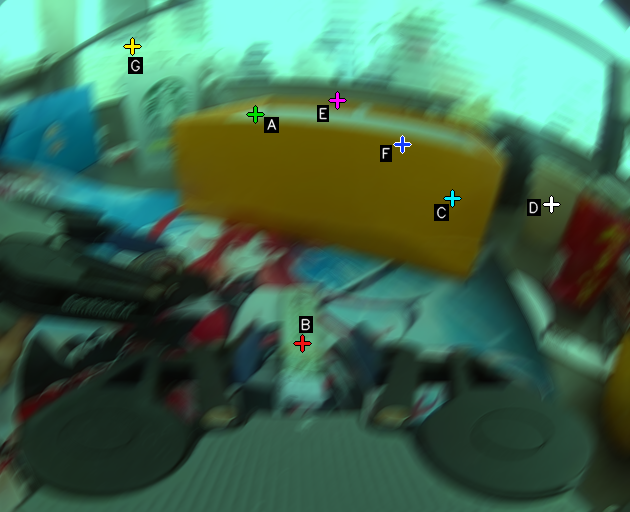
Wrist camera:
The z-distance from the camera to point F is 0.179m.
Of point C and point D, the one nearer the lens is point C.
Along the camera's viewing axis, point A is 0.372m out.
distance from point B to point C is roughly 0.141m
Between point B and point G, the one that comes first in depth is point B.
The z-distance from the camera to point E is 0.456m.
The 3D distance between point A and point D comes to 0.403m.
